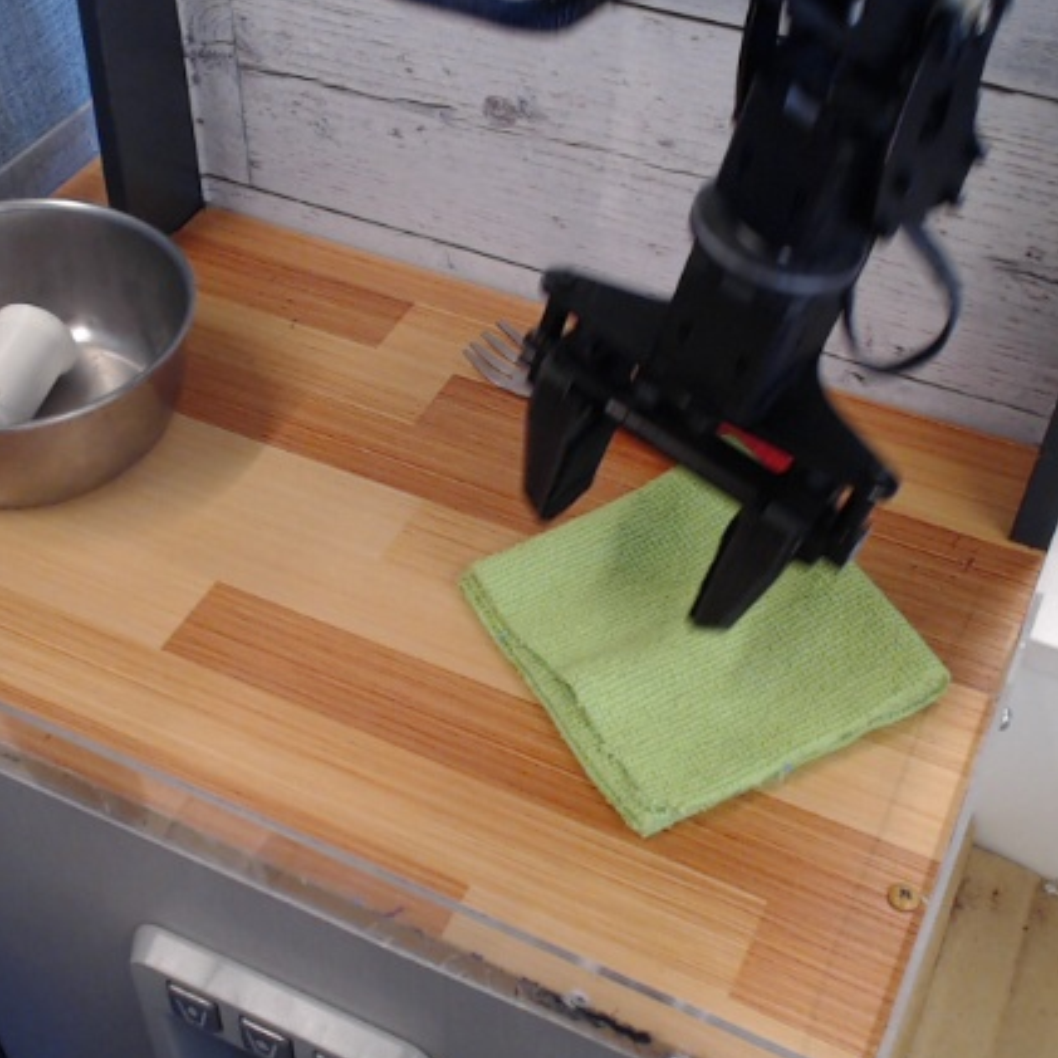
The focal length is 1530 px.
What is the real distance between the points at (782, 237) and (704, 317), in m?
0.032
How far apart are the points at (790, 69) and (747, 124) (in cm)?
1.4
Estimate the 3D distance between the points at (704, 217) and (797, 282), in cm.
2.6
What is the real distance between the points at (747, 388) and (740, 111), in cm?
6.3
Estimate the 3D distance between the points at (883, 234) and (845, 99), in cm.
3.0
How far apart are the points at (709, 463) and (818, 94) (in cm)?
10.1
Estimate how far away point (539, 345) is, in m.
0.403
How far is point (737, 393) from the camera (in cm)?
36.2
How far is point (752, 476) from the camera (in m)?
0.382
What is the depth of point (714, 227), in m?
0.339
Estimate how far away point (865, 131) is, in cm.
31.3
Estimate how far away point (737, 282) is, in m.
0.347
